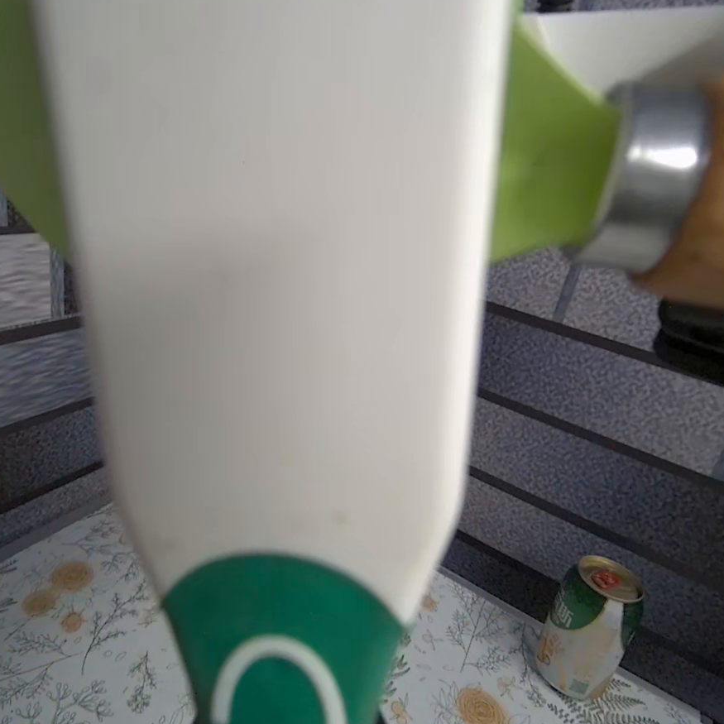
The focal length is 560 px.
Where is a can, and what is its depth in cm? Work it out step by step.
Pixel: (594, 619)
Edge pixels: (549, 682), (627, 569)
Size in pixels = sqrt((627 - 549)**2 + (682 - 569)**2) = 137 px
Physical size ~ 12.3 cm
Depth = focal length * physical size / size in pixels = 560 * 12.3 / 137 = 50.3 cm
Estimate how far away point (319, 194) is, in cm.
4.3
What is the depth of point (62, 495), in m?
0.648
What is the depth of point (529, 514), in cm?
64.7
